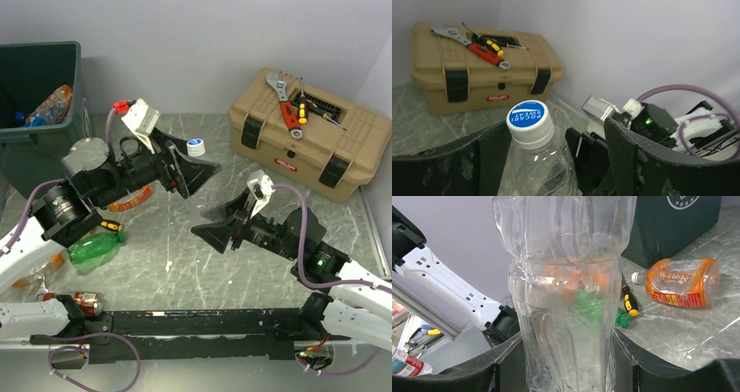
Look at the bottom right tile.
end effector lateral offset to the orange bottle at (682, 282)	right: 8.9 in
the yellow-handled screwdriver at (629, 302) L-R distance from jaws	right: 4.8 in
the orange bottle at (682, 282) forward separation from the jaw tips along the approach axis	10.0 in
